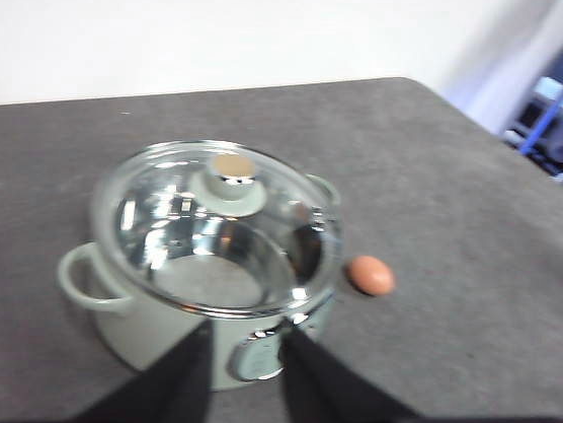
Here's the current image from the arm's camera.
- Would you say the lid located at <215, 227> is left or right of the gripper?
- left
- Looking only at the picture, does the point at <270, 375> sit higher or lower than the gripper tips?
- lower
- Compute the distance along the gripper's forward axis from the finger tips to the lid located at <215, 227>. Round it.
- 39 cm
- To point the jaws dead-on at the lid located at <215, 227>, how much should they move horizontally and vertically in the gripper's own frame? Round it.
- 4 cm to the left, 10 cm down
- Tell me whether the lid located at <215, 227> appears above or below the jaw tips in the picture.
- above
